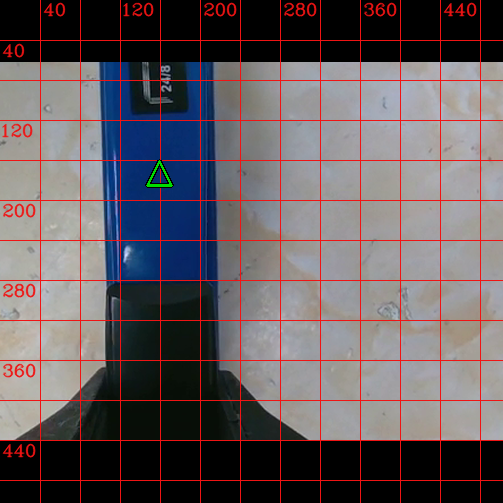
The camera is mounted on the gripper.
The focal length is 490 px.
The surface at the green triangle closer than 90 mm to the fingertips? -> Yes.
